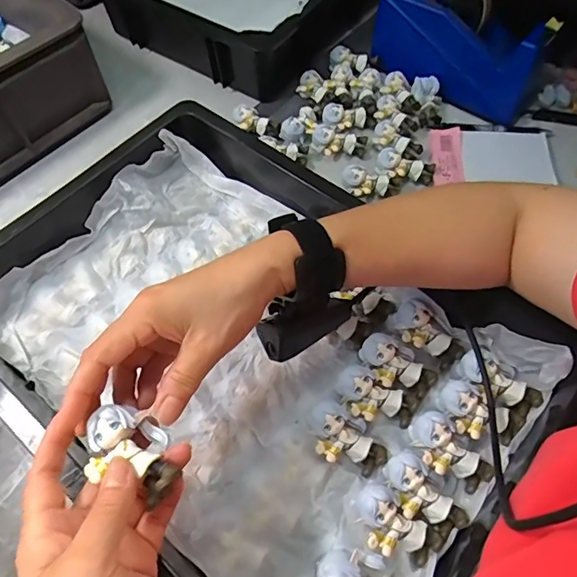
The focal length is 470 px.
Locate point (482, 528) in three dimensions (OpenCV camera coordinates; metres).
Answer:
(0.131, 0.162, 0.321)

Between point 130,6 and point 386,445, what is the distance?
0.56 m

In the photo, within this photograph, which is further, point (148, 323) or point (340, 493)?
point (340, 493)

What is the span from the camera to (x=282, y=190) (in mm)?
452

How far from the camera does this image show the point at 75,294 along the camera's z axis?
0.43 m

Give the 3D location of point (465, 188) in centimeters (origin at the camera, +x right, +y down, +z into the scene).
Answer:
(11.7, -6.6, 31.5)

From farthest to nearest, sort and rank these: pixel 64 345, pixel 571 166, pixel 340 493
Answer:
pixel 571 166, pixel 64 345, pixel 340 493

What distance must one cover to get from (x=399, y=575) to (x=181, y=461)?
0.17 metres

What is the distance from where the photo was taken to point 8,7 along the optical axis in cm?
54.3

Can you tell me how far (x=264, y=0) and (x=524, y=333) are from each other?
52.2 centimetres

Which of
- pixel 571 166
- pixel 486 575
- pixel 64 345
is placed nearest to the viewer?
pixel 486 575

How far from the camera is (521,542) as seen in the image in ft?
0.73

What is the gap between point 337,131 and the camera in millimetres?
515

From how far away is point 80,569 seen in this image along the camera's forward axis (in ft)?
0.65

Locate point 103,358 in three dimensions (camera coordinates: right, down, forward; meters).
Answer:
(-0.101, 0.038, 0.260)

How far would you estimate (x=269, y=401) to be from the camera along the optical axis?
0.38m

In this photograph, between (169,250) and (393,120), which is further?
(393,120)

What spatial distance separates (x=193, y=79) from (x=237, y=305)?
16.22 inches

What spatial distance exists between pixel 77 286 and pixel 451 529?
0.36 m

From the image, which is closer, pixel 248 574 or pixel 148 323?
pixel 148 323

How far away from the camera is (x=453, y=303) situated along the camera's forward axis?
381mm

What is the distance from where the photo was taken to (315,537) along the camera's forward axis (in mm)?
331

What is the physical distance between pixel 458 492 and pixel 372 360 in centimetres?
11.1
